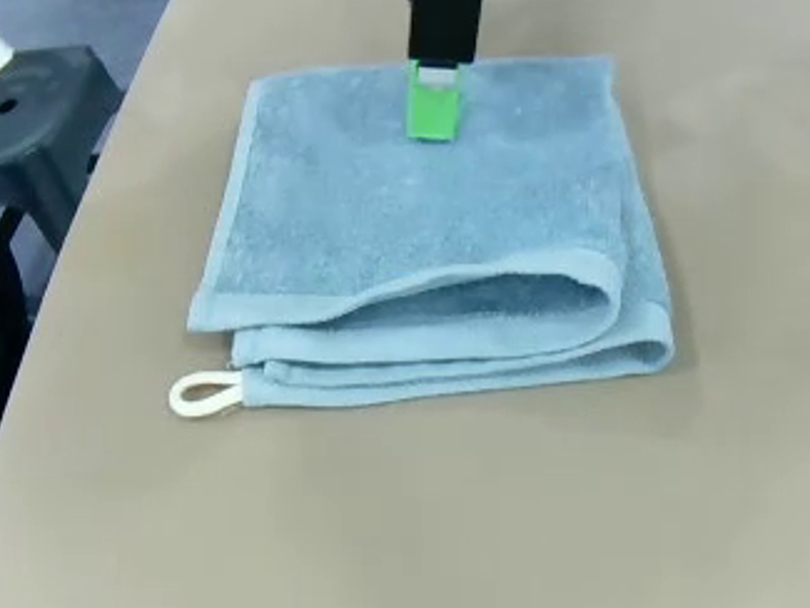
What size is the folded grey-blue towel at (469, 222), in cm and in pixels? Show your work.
Actual size ~ 19.6 cm
Opposite edges: (207, 251), (646, 203)
Size in pixels = sqrt((646 - 207)**2 + (251 - 203)**2) = 442 px
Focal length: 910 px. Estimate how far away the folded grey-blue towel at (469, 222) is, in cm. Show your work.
Depth = focal length * actual size / size in pixels = 910 * 19.6 / 442 = 40.4 cm
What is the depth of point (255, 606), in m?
0.319
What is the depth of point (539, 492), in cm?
33.0
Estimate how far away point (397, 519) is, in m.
0.330
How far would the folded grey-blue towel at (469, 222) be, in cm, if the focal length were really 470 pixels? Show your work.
Depth = focal length * actual size / size in pixels = 470 * 19.6 / 442 = 20.8 cm
